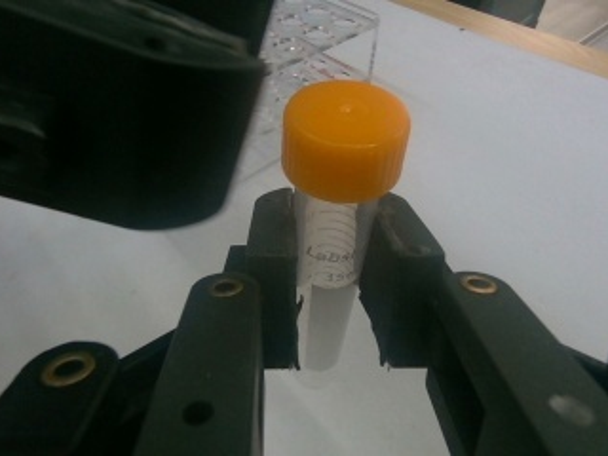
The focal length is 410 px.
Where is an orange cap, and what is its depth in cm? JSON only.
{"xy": [346, 120], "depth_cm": 5.8}
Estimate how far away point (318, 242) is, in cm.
7.1
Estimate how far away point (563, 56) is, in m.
0.412
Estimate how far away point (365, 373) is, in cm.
18.5
